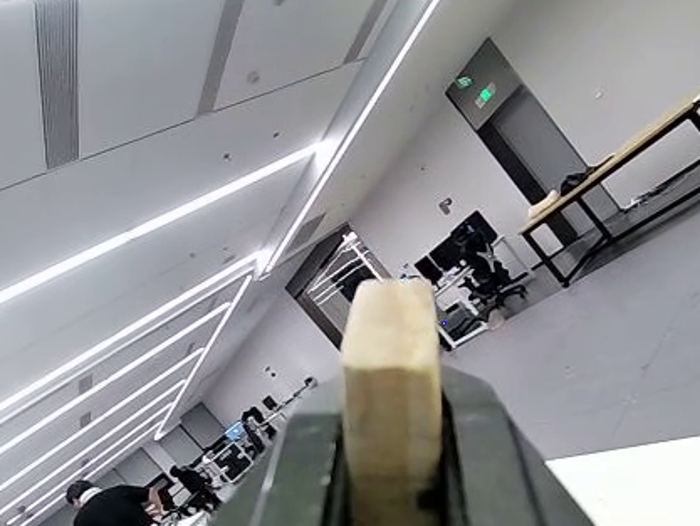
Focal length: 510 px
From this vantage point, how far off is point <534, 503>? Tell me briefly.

Somewhere near 5.9 centimeters.

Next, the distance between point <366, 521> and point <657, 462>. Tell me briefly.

I'd say 51.6 centimeters.

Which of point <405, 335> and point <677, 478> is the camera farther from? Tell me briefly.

It's point <677, 478>.

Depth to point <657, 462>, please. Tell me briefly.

It's roughly 45.6 centimeters from the lens.

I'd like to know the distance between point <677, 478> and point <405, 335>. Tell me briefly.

Around 48.7 centimeters, point to point.

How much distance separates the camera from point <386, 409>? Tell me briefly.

I'd estimate 6.9 centimeters.

